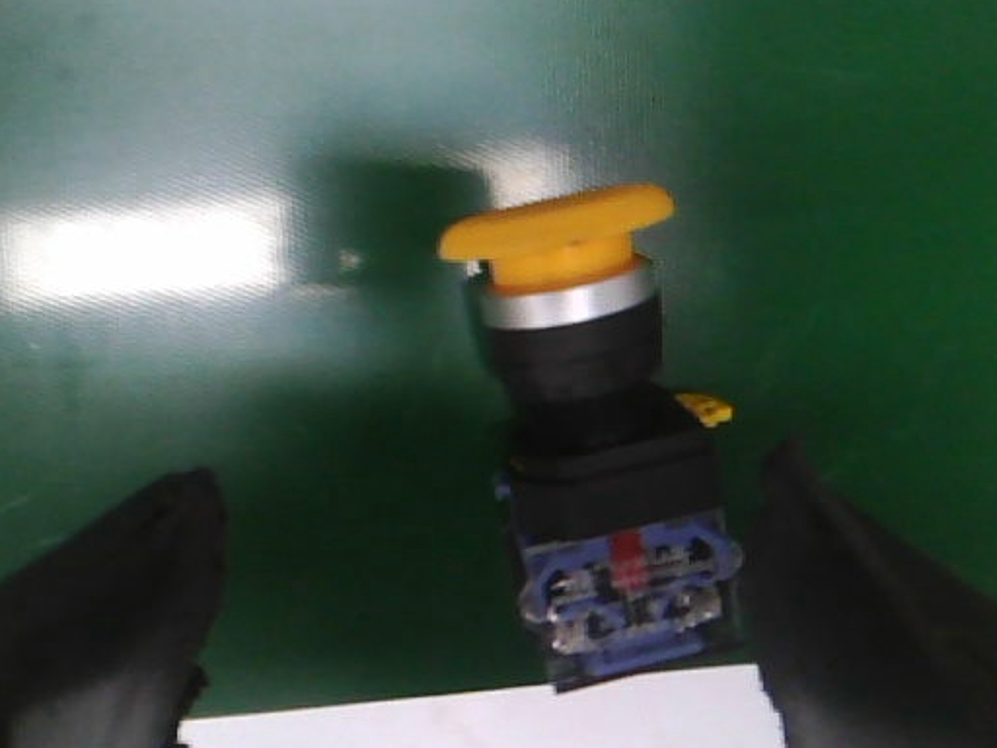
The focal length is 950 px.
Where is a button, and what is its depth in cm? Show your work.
Position in the image: (602, 443)
Edges: (555, 198), (661, 669)
Size in the image = sqrt((661 - 555)^2 + (669 - 198)^2) = 483 px
Actual size: about 7.8 cm
Distance from the camera = focal length * actual size / size in the image = 950 * 7.8 / 483 = 15.3 cm
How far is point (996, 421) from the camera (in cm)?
18.6
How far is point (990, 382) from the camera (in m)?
0.185
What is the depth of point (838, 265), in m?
0.180
